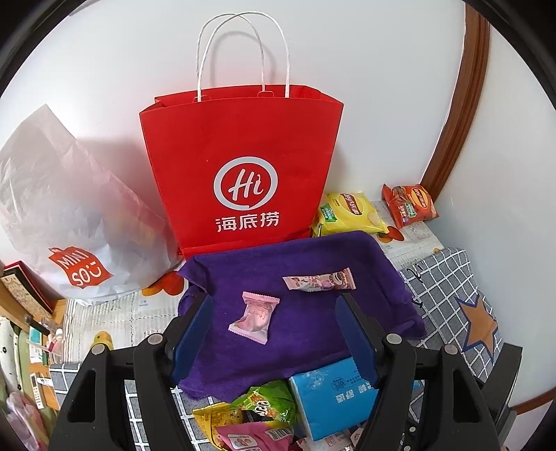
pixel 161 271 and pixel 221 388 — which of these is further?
pixel 161 271

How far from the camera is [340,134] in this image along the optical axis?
364mm

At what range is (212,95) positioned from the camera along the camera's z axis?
0.24m

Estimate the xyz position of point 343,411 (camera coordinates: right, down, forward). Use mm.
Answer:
(76, 186, 169)

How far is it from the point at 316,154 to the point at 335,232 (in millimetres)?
184

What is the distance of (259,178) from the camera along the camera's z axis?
0.27 meters

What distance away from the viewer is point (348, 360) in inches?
8.34

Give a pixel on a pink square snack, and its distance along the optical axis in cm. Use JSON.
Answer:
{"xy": [255, 316], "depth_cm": 27.7}

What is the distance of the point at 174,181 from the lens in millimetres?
232

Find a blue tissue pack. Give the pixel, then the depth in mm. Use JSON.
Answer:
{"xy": [330, 392], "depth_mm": 184}

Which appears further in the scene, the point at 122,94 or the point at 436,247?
the point at 436,247

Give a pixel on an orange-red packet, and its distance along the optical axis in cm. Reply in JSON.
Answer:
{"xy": [410, 205], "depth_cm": 46.9}

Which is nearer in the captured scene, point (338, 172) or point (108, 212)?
point (108, 212)

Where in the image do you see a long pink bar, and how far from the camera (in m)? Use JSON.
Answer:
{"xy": [320, 279], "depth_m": 0.328}

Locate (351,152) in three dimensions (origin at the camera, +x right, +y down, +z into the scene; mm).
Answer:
(164, -188, 404)

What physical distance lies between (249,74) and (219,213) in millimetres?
213

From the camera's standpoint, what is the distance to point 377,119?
351mm

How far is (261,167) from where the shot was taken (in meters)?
0.25

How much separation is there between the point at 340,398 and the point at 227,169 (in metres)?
0.30

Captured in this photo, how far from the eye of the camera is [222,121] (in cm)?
19.6

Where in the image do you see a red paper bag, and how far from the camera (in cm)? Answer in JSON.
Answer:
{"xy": [240, 167], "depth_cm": 24.6}

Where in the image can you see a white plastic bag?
(63, 222)

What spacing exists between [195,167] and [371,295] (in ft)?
1.09
